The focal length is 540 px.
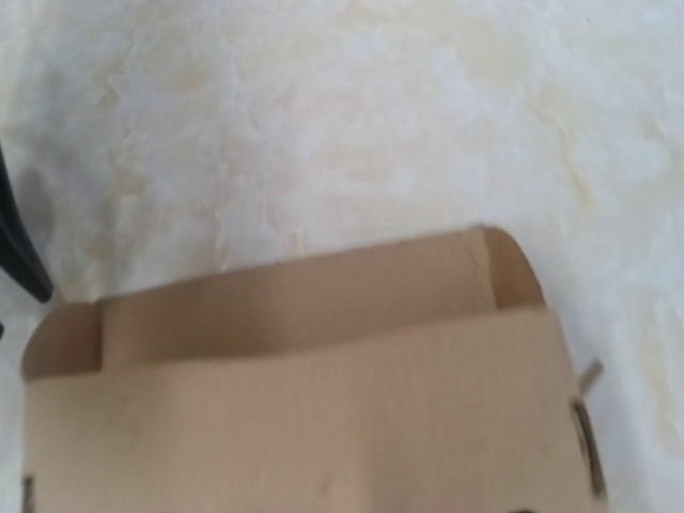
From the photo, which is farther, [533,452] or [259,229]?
[259,229]

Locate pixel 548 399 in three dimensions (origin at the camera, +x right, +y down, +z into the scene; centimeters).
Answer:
(6.5, 4.3, 15.7)

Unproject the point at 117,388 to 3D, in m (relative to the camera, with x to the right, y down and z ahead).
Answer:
(-0.072, 0.043, 0.169)

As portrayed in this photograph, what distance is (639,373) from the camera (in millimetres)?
209

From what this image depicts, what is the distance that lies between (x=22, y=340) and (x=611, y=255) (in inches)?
10.79

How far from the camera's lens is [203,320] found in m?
0.232

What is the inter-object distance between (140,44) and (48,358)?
197 mm

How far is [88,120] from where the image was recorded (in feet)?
0.929

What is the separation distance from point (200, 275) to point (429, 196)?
4.34 inches

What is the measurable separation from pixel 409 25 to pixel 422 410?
224mm

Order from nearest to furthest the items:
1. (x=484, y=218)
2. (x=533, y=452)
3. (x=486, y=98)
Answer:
(x=533, y=452)
(x=484, y=218)
(x=486, y=98)

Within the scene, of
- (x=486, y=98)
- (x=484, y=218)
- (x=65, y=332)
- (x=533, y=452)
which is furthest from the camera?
(x=486, y=98)

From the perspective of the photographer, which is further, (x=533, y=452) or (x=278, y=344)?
(x=278, y=344)

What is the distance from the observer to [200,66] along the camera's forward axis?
0.292 m

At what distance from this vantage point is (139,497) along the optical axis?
0.507ft

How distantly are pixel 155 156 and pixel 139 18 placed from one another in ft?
0.367

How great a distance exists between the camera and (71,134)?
28.0 cm

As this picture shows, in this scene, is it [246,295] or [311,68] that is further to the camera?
[311,68]

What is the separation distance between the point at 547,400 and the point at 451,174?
12.7 centimetres

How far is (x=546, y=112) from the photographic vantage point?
10.38 inches

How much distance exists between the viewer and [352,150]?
0.859 feet

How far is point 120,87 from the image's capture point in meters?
0.291

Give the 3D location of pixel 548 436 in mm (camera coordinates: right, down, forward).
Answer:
(64, 54, 153)
